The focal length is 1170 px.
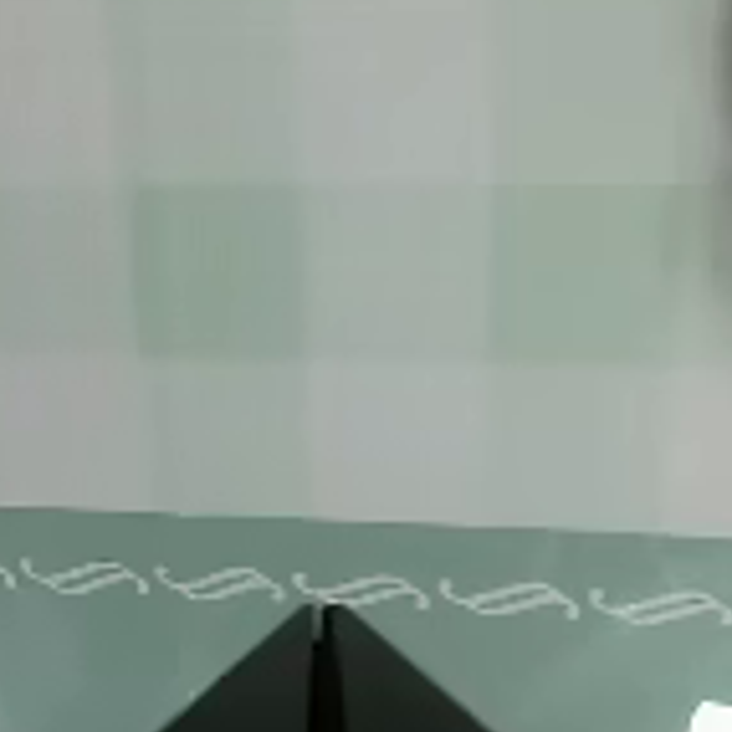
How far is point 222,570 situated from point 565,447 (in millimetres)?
94

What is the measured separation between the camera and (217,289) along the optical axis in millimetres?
274

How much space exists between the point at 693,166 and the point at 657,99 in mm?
16

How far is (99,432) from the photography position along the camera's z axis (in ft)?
0.957

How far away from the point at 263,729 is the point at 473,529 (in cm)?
15.5

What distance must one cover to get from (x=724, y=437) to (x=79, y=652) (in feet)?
0.586

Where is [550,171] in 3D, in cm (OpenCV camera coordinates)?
(3.9, -4.2, 25.6)

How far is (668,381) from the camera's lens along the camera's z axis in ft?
0.885

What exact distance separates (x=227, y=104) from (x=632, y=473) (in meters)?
0.126

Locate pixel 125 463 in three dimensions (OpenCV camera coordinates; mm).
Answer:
(-61, 25, 294)

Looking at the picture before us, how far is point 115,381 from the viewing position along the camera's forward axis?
0.286m

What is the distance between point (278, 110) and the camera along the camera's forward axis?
0.258m

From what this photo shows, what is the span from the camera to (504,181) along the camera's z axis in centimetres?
25.8

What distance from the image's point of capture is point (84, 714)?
326 millimetres

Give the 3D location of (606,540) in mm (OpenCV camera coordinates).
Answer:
(58, 42, 287)

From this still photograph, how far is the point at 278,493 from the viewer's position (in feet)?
0.960

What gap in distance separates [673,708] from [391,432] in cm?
10.4

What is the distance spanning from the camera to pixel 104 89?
26.0 centimetres
